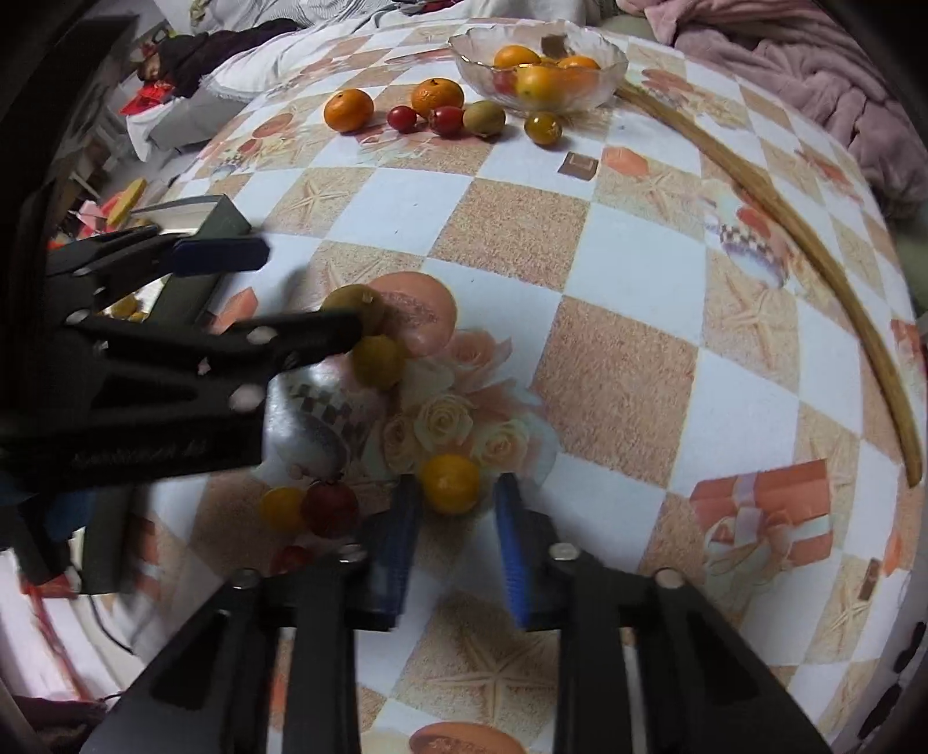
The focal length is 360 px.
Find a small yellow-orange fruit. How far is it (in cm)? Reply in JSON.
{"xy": [450, 485], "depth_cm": 11.5}
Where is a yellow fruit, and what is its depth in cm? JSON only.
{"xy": [282, 508], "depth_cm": 12.4}
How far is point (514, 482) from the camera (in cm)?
11.3
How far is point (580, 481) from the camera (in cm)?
12.4
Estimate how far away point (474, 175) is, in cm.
17.4
